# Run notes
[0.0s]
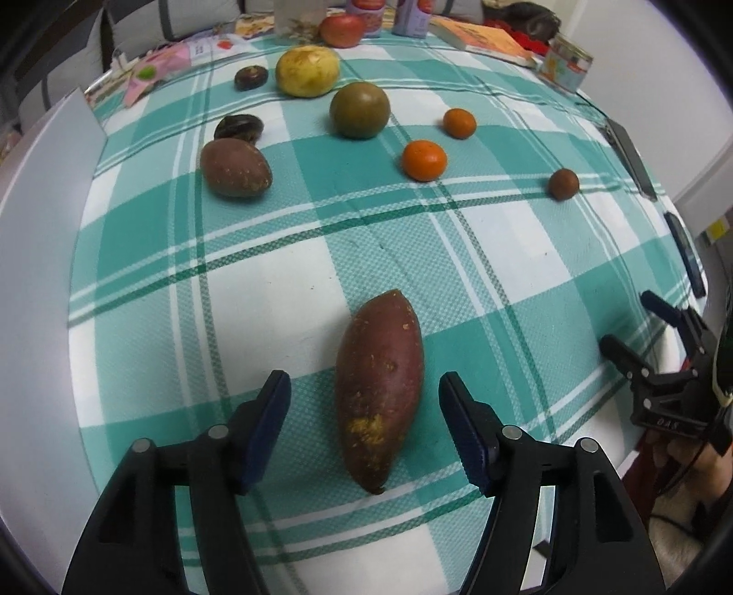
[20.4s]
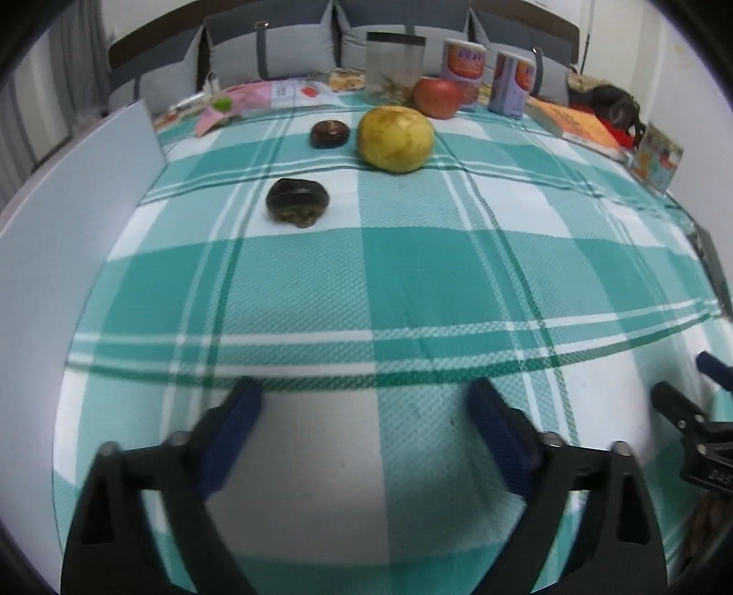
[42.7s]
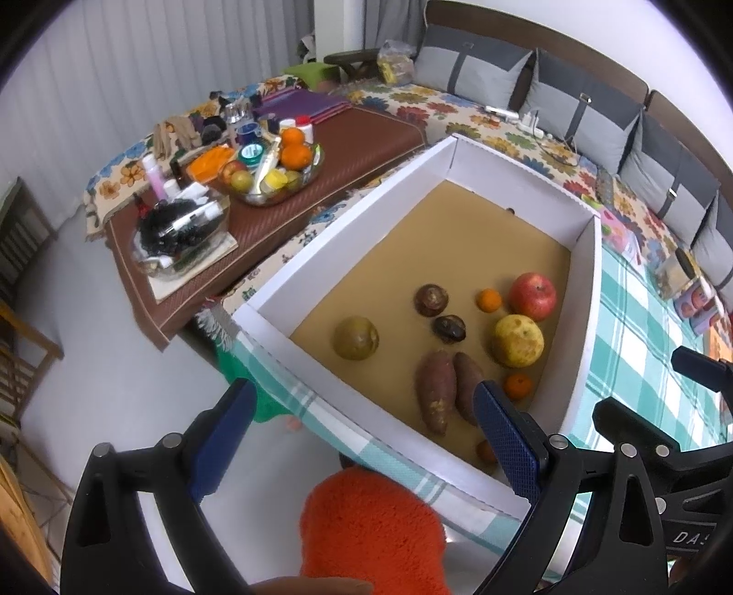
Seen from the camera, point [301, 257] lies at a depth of 10.7 inches.
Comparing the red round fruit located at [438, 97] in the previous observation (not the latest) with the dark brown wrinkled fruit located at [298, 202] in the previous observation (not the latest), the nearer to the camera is the dark brown wrinkled fruit.
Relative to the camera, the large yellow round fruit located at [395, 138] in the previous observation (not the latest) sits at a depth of 7.1 inches.
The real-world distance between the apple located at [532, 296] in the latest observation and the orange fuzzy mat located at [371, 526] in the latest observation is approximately 12.5 inches.
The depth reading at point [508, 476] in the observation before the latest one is 2.6 inches.
